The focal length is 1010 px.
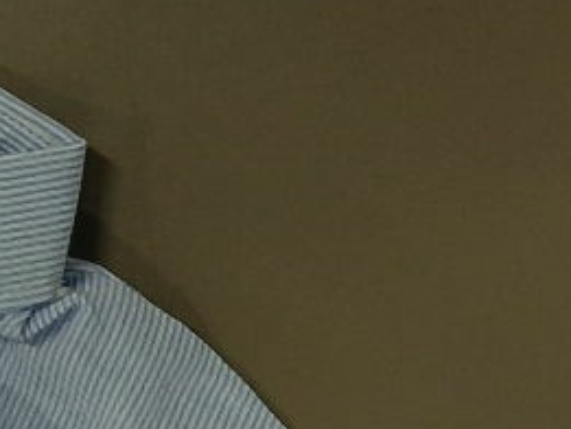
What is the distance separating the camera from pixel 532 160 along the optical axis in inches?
11.62

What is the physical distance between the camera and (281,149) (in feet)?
0.978

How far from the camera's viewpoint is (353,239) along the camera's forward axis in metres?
0.300

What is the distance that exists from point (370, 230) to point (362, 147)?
0.024 metres

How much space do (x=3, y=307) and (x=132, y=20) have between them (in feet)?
0.306

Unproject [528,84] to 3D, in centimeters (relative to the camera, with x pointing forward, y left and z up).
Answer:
(29.2, -6.6, 3.6)

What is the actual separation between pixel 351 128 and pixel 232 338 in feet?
0.235

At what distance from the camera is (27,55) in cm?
29.7

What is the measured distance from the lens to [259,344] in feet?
1.004

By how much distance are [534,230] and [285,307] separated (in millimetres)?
73

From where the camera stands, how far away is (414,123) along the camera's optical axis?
0.295 m

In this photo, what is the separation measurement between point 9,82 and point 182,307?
8.7 cm

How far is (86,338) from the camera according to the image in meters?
0.297

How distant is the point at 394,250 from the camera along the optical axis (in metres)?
0.300

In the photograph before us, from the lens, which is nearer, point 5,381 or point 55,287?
point 55,287

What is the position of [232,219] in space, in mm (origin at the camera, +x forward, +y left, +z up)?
(301, 16, -2)

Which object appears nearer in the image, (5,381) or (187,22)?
(187,22)

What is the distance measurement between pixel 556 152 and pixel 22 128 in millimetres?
152

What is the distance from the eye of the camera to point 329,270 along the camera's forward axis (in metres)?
0.302

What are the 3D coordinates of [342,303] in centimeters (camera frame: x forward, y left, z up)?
(30.3, -1.6, -2.6)
